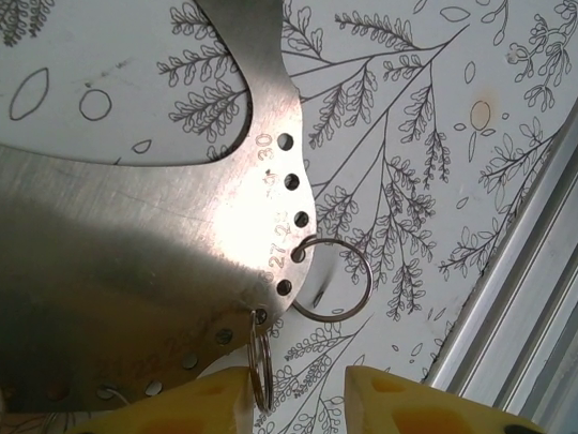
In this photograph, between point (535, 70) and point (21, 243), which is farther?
point (535, 70)

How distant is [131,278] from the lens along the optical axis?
0.298 ft

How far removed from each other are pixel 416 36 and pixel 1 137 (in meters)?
0.103

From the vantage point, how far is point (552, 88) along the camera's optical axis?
0.476 ft

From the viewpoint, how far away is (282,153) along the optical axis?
0.103 m

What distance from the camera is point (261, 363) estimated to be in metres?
0.109

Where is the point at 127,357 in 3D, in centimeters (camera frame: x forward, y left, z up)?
(9.2, 3.6, -3.1)

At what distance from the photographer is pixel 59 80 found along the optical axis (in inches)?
3.19

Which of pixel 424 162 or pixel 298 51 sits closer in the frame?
pixel 298 51

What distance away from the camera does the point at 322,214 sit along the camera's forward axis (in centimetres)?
11.2

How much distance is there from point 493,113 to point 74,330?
0.439 feet

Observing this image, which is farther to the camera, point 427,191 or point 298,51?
point 427,191

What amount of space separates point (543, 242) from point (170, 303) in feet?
0.459

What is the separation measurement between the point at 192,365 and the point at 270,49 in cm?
7.7

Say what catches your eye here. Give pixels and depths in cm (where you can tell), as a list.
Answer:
- aluminium rail (545,252): 15.9 cm
- split ring (258,360)

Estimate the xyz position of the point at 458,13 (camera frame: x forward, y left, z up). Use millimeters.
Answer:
(122, -49, 59)

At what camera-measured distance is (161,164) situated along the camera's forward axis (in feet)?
0.301

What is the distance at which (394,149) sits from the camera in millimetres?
119
